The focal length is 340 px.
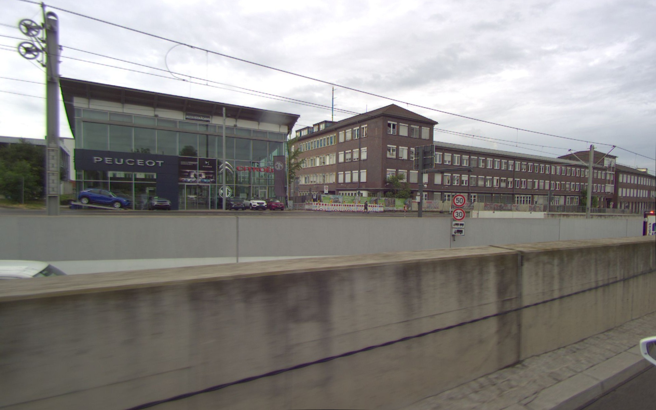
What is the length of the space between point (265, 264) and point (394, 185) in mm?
48079

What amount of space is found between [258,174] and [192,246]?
3464 centimetres

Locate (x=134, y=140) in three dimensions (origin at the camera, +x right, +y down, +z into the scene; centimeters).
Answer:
(-2132, -704, 3666)

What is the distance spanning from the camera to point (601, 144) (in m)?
31.6

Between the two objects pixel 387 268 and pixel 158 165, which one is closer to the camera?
pixel 387 268

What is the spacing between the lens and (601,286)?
12.7 feet

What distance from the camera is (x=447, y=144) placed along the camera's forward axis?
211 feet

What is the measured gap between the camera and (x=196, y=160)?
131ft

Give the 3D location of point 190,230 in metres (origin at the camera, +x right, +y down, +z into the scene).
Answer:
(-4.30, 0.67, 10.35)

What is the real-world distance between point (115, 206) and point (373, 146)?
127ft

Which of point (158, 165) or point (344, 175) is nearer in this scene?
point (158, 165)

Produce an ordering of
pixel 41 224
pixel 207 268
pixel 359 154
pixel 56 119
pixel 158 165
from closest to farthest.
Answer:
pixel 41 224
pixel 207 268
pixel 56 119
pixel 158 165
pixel 359 154

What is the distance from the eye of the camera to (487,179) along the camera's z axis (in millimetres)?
72956

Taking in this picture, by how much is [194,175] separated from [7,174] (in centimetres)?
1600

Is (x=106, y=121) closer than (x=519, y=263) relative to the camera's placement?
No

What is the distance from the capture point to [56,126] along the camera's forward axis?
11.9m

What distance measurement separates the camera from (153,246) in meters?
9.83

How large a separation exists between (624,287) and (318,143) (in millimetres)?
71825

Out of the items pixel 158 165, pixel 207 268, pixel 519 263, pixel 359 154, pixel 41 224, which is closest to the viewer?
pixel 519 263

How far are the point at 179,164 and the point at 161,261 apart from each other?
32212mm

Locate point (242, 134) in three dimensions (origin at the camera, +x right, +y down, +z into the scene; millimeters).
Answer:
(-11225, -8863, 42629)

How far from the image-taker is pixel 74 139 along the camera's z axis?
33.8m

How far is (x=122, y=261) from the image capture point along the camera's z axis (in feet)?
31.0
